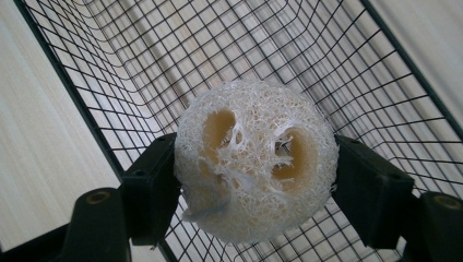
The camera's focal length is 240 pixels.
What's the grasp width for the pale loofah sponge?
2.2 in
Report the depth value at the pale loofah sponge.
3.0 in
